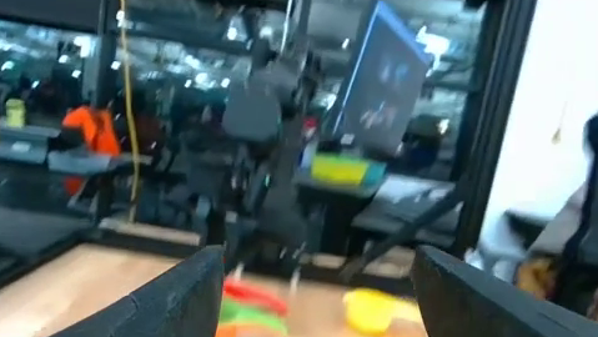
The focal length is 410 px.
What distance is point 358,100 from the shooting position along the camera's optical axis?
1209 millimetres

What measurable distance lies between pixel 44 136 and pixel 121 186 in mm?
868

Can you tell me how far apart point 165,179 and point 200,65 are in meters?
1.015

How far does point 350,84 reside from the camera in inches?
45.44

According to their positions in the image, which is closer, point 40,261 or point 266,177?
point 266,177

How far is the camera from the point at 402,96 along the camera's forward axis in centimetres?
137.2

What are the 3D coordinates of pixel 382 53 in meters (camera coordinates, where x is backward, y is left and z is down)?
(-1.235, -0.247, -0.342)

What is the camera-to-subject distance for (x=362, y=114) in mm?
1242

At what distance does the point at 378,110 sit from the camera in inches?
51.09

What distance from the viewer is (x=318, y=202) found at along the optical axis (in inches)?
44.68

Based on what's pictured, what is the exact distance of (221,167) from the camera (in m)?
0.447

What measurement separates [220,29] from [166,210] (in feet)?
5.229

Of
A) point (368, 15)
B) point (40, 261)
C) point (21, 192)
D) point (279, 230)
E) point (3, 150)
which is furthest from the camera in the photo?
point (21, 192)

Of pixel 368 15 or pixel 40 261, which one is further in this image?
pixel 368 15

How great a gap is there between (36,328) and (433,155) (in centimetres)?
333.8

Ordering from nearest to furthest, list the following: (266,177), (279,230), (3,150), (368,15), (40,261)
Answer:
(279,230) < (266,177) < (40,261) < (368,15) < (3,150)

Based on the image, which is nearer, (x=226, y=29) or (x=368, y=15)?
(x=368, y=15)

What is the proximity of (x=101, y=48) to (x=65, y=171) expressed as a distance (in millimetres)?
1804

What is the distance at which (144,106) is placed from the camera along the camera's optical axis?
3.380 meters

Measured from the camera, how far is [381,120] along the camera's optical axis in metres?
1.322

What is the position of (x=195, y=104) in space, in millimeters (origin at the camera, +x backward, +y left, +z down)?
(-3458, 892, -548)

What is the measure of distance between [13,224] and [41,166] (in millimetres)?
1767

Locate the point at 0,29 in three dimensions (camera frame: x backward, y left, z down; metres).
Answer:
(-3.246, 2.461, -1.148)
